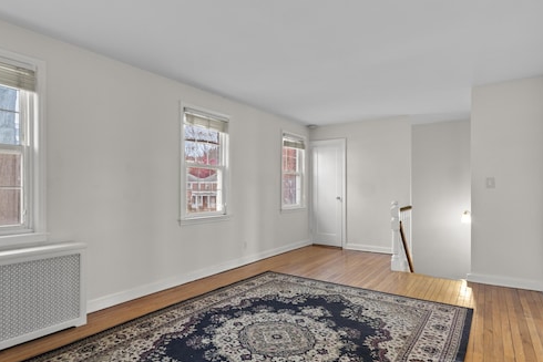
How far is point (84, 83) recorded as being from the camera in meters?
3.07

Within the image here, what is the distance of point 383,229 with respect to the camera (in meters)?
6.36

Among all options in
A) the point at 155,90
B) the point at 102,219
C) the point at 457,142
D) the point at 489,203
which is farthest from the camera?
the point at 457,142

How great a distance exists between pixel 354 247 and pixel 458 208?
2.05 m

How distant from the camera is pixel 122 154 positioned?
3.40 meters

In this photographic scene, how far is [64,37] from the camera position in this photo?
9.28 ft

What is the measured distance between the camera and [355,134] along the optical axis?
22.1 feet

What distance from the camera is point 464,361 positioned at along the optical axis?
2.43 metres

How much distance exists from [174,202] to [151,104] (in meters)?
1.16

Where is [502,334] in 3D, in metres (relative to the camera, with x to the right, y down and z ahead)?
(1.84, 1.25, 2.91)

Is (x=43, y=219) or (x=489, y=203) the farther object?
(x=489, y=203)

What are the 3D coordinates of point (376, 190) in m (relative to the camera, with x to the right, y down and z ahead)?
(1.89, 0.19, 6.48)

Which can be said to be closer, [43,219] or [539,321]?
[43,219]

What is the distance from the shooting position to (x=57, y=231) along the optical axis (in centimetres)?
281

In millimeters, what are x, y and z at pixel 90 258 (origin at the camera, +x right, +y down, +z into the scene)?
(-1729, 740, 3069)

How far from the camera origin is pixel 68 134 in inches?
115

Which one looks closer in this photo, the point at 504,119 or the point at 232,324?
the point at 232,324

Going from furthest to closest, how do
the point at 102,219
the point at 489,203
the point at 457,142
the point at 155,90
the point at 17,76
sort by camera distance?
the point at 457,142 > the point at 489,203 > the point at 155,90 > the point at 102,219 > the point at 17,76

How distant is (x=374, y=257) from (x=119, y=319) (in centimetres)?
430

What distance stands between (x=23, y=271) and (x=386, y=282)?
3837 mm

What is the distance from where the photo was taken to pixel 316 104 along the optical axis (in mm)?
5374

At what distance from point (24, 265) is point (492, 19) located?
4.01m

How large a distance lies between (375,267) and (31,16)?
498 cm
